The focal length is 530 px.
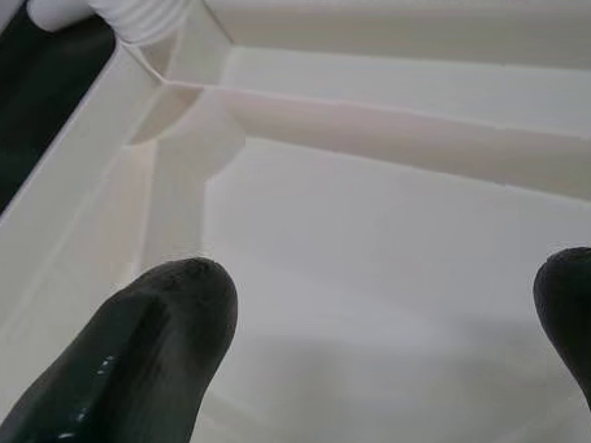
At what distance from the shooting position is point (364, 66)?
221mm

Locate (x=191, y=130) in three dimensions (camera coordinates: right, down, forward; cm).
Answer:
(-4.4, -3.9, 23.6)

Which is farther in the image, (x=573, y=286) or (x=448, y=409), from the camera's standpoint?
(x=448, y=409)

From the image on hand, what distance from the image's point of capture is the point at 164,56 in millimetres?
239

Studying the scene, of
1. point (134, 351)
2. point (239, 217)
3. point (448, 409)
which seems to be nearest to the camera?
point (134, 351)

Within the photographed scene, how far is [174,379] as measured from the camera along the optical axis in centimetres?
7.5

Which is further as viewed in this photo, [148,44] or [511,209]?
[148,44]

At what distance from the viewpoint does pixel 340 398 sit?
16.3 centimetres

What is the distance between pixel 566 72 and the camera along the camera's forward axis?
0.172 m

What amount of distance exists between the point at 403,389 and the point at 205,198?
0.409ft

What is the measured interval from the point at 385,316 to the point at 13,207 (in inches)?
6.21

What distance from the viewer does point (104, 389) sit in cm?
6.2

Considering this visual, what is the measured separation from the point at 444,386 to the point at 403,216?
0.061 meters

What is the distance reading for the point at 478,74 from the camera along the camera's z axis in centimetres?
19.0

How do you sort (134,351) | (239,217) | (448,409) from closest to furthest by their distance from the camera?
(134,351) → (448,409) → (239,217)

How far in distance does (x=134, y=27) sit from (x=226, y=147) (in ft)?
0.203

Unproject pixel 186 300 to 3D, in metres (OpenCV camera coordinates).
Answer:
(-0.016, 0.012, 0.080)

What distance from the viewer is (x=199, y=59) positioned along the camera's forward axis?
0.813 ft

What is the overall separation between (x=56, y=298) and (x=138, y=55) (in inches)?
4.27

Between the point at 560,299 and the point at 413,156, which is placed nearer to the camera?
the point at 560,299

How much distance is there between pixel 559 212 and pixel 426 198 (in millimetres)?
44

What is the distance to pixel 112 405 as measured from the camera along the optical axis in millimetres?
62

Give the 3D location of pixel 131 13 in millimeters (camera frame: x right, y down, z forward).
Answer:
(-67, -86, 229)
